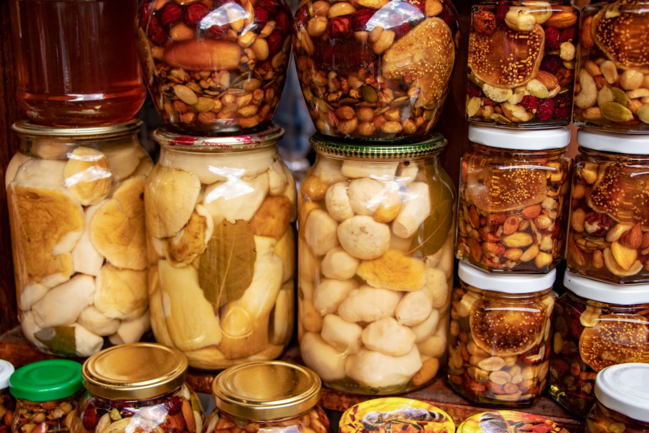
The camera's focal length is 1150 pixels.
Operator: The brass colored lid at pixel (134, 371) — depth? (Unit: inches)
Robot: 30.4
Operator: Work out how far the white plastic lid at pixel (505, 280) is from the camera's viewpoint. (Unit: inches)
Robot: 30.3
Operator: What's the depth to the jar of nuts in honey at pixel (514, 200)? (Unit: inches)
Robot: 29.4
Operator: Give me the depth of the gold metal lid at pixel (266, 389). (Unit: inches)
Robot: 29.3
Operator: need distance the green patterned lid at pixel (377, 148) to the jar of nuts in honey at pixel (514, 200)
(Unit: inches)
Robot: 3.8
